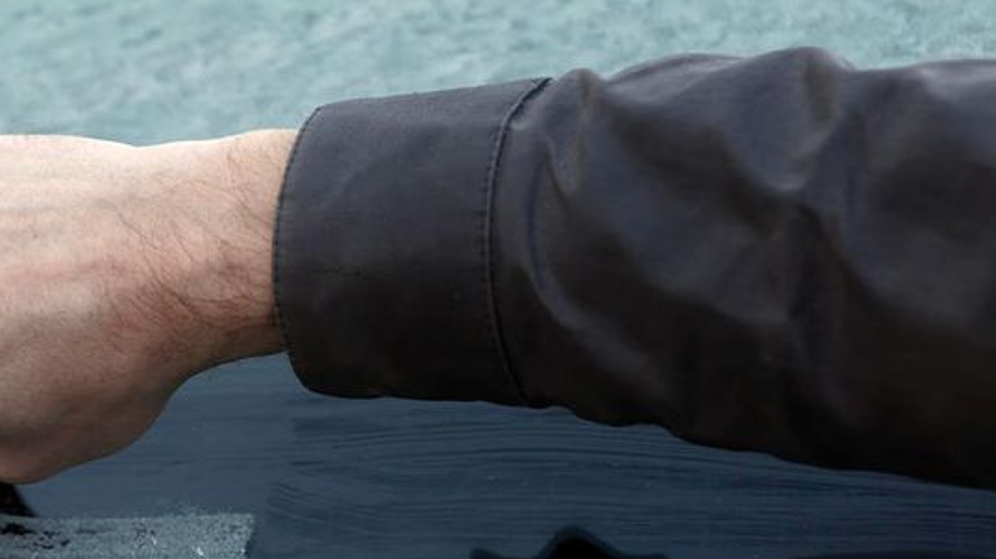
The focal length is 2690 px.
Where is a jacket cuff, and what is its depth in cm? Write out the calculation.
Location: (395, 247)
Endpoints: (380, 395), (410, 95)
Size in the image = sqrt((410 - 380)^2 + (395 - 95)^2) = 301 px
True size ≈ 8.7 cm
Distance = focal length * true size / size in the image = 2690 * 8.7 / 301 = 77.8 cm
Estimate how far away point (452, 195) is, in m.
0.761
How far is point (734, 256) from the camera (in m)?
0.729
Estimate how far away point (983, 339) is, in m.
0.706
